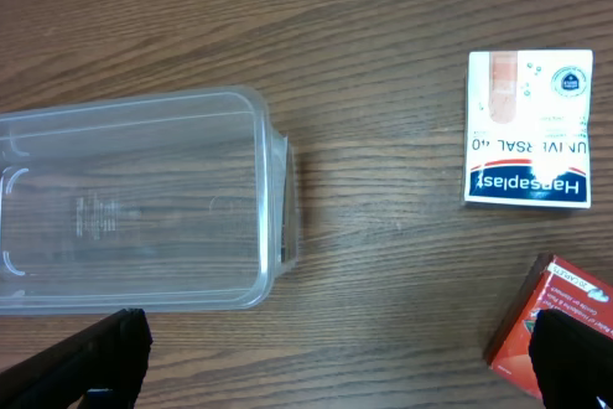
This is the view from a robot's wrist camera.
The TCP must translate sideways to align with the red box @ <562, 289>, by 147 millimeters to the right.
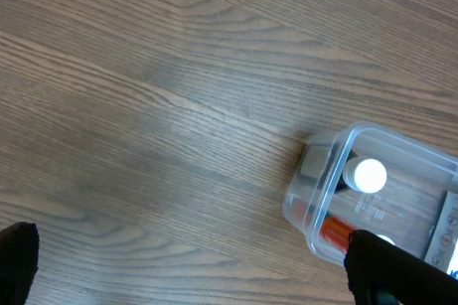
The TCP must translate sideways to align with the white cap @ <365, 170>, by 149 millimeters to the right.
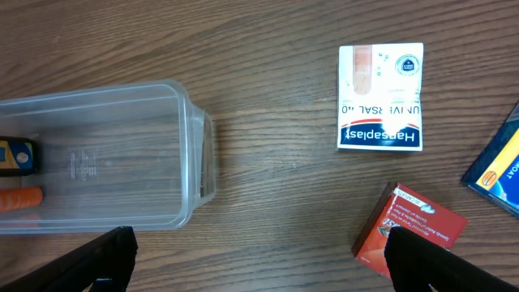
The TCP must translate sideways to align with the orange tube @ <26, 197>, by 308 millimeters to the left.
